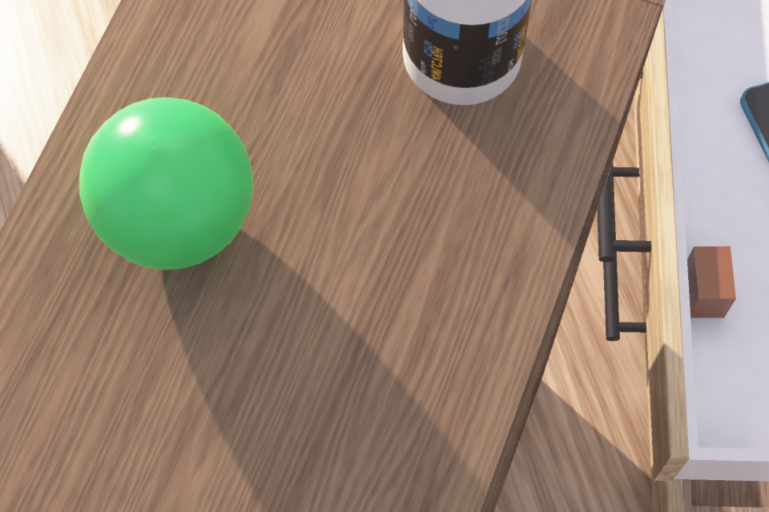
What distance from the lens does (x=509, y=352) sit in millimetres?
585

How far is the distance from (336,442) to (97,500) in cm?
9.4

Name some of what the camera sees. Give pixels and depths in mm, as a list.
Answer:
- ball (166, 183): 543 mm

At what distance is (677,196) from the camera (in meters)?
0.989

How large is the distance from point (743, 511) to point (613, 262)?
217 mm

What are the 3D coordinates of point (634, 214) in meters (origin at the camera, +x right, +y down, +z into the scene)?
(0.209, -0.035, 1.236)

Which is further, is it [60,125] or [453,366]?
[60,125]

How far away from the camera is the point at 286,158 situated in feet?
2.026

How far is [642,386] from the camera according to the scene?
3.867 ft

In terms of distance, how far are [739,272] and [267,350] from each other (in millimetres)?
524

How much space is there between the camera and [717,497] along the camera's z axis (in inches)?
44.23

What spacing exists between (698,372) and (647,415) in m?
0.184

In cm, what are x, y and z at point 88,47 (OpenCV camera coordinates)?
(-26.1, -18.4, 129.7)

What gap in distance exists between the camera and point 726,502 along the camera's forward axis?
1.122m

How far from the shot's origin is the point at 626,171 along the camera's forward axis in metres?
1.193

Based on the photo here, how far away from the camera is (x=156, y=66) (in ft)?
2.081

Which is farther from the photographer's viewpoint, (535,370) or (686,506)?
(686,506)

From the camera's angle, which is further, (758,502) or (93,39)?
(93,39)
